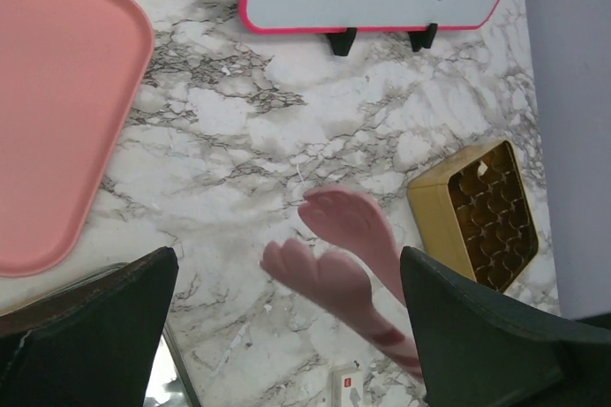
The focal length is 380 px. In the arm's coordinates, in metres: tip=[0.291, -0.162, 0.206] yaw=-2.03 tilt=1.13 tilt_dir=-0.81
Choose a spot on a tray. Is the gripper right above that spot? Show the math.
Tray: pixel (41, 58)
Going straight down, the gripper lands at: (153, 258)
Offset right in the image ≈ -0.085 m
Offset up in the image ≈ 0.139 m
Image right, in the arm's axes = (cos(yaw), sin(yaw)) = (cos(-2.03), sin(-2.03)) = (-0.443, -0.896)
Image up, in the arm's axes = (-sin(yaw), cos(yaw)) = (0.896, -0.443)
Move = offset right × image right + offset up × image up = -0.085 × (-0.443, -0.896) + 0.139 × (0.896, -0.443) = (0.162, 0.015) m
Goal = tip + move = (0.291, -0.162) + (0.162, 0.015) = (0.453, -0.147) m
Length of the move = √(0.162² + 0.015²) = 0.163 m
Lined up (within 0.02 m)? 0.163 ≥ 0.02, so no
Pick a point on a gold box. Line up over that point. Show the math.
Gold box: pixel (466, 197)
Going straight down, the gripper lands at: (153, 258)
Offset right in the image ≈ 0.359 m
Offset up in the image ≈ 0.078 m
Image right, in the arm's axes = (cos(yaw), sin(yaw)) = (cos(-2.03), sin(-2.03)) = (-0.443, -0.896)
Image up, in the arm's axes = (-sin(yaw), cos(yaw)) = (0.896, -0.443)
Move = offset right × image right + offset up × image up = 0.359 × (-0.443, -0.896) + 0.078 × (0.896, -0.443) = (-0.089, -0.356) m
Goal = tip + move = (0.291, -0.162) + (-0.089, -0.356) = (0.202, -0.518) m
Length of the move = √((-0.089)² + (-0.356)²) = 0.367 m
Lined up before moving (within 0.02 m)? 0.367 ≥ 0.02, so no
